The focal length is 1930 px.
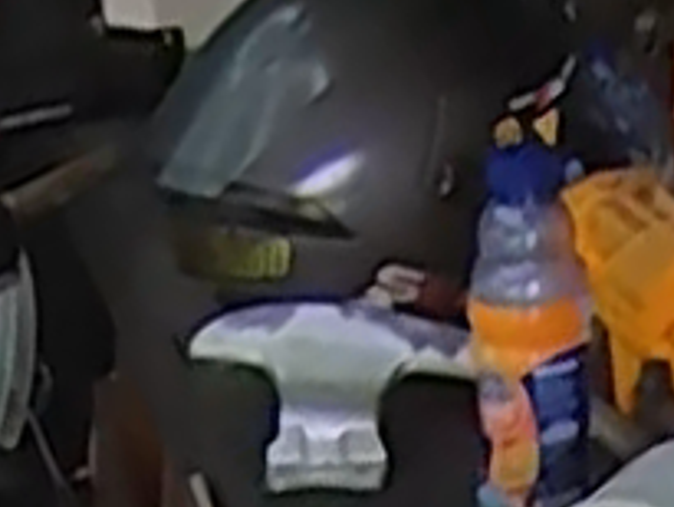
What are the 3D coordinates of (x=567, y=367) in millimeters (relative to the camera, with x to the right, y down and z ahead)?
(122, 60, 1027)

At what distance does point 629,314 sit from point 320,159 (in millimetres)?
249

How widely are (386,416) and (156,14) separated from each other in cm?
82.6

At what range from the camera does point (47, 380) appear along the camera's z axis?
8.788 feet

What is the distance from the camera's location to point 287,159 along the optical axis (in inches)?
49.89

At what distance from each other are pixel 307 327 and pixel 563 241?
22.8 centimetres

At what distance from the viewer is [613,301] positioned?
3.794ft

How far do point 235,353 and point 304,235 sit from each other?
8.8 centimetres

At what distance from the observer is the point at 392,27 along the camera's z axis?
1.275 metres

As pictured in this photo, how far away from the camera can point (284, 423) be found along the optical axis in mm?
1171

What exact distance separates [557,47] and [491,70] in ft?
0.170

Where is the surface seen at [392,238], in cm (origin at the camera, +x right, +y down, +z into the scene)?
(3.6, -1.0, 125.1)

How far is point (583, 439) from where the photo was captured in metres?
1.053

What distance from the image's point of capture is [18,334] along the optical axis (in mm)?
2625

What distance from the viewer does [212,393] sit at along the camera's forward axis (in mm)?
1326

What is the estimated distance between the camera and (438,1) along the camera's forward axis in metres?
1.275

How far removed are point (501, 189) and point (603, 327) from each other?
158mm

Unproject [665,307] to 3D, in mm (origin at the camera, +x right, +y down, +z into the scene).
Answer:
(188, 31, 1102)
